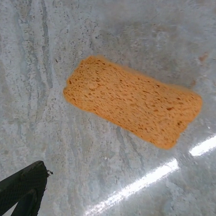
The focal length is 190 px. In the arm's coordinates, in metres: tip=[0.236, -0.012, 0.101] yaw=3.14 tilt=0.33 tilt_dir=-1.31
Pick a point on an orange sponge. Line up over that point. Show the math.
Orange sponge: at (132, 100)
Spot straight below the gripper: (143, 133)
Error right in the image ≈ -0.010 m
Error up in the image ≈ 0.028 m
Image right, in the arm's axes = (cos(yaw), sin(yaw)) = (cos(3.14), sin(3.14)) = (-1.000, 0.002)
Image up, in the arm's axes = (-sin(yaw), cos(yaw)) = (-0.002, -1.000)
Move = error right × image right + error up × image up = -0.010 × (-1.000, 0.002) + 0.028 × (-0.002, -1.000) = (0.010, -0.028) m
New position = tip + move = (0.236, -0.012) + (0.010, -0.028) = (0.246, -0.040) m
Distance to move = √(0.010² + (-0.028)²) = 0.030 m
Lined up to begin with (within 0.02 m)? 0.030 ≥ 0.02, so no
